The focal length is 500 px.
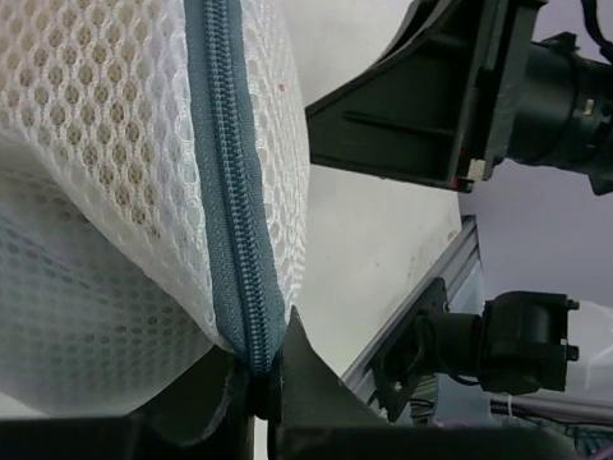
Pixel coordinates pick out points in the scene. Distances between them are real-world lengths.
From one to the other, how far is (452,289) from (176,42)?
0.612m

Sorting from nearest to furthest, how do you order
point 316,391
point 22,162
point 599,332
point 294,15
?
point 316,391
point 22,162
point 294,15
point 599,332

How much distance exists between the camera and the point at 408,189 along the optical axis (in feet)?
1.800

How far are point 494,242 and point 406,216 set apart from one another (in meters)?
0.286

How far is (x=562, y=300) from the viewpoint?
0.441m

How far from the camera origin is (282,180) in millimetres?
111

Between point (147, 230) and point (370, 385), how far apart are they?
387mm

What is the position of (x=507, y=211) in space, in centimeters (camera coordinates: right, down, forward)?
(29.8, -2.8, 73.7)

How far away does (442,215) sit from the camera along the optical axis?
64.9cm

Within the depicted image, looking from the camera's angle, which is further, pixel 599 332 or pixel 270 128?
pixel 599 332

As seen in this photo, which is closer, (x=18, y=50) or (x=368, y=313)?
(x=18, y=50)

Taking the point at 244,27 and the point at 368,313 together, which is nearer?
the point at 244,27

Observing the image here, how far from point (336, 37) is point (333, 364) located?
27.2cm

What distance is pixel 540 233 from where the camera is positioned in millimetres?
724

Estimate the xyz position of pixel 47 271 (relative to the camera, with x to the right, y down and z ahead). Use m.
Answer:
(-0.067, 0.011, 0.127)

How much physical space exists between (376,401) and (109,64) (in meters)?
0.419

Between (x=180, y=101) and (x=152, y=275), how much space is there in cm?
3.5

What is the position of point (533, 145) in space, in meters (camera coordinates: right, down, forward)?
(0.110, -0.041, 0.240)

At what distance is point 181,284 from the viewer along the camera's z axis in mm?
99

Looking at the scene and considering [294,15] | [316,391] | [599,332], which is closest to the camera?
[316,391]

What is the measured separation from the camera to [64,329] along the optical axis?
0.429 feet

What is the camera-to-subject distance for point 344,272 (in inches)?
16.43

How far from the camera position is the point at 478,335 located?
474mm
